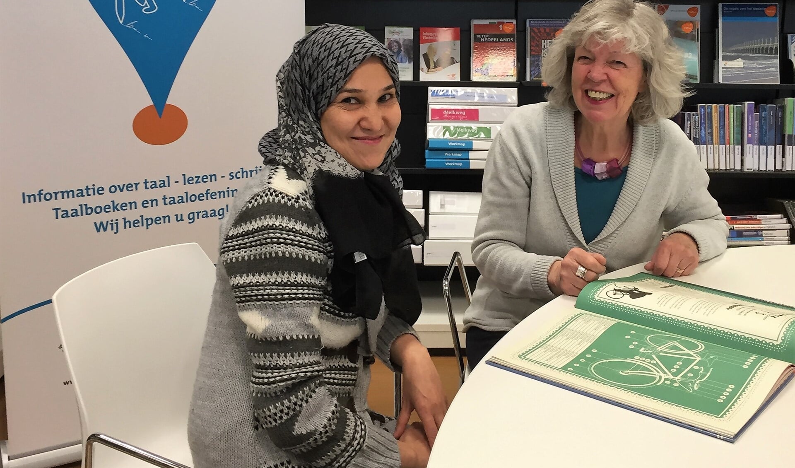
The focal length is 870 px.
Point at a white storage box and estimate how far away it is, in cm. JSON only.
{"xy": [451, 226], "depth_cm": 331.3}
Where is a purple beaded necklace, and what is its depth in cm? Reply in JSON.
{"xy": [601, 167], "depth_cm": 232.5}
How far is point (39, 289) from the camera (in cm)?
266.1
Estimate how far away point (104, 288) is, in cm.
200.3
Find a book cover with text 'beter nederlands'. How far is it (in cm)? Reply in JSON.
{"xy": [494, 50], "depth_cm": 340.0}
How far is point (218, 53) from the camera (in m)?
2.776
